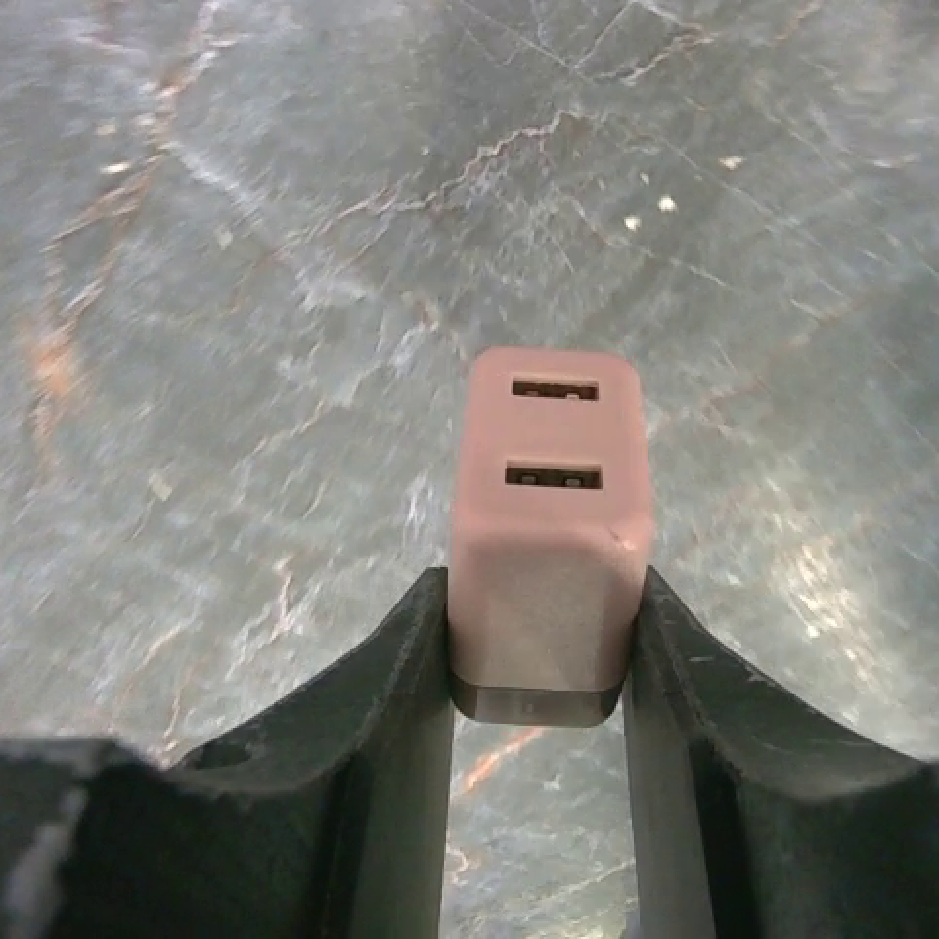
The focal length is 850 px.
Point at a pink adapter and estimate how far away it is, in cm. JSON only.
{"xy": [552, 499], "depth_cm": 10.6}
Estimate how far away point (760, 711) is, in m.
0.083
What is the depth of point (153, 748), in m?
0.276
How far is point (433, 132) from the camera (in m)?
0.150
